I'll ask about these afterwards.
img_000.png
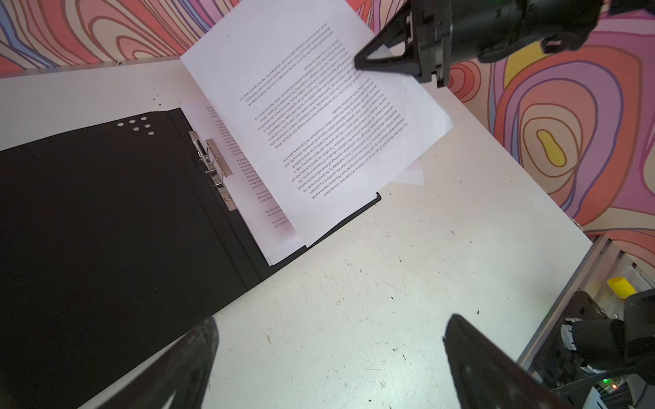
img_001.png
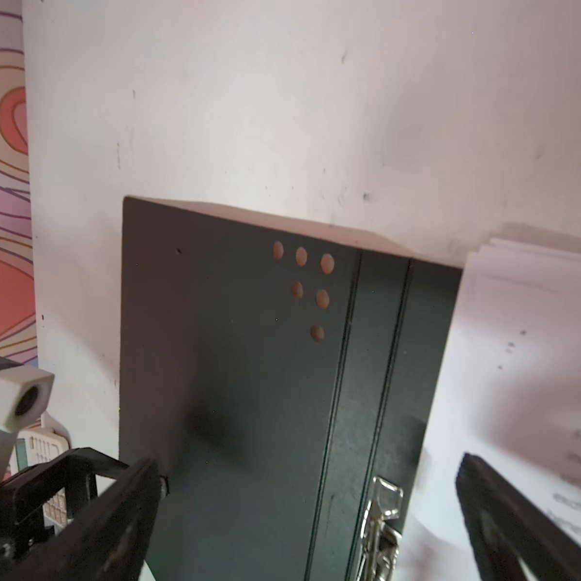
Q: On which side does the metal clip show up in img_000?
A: Left.
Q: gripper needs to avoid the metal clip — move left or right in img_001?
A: Left.
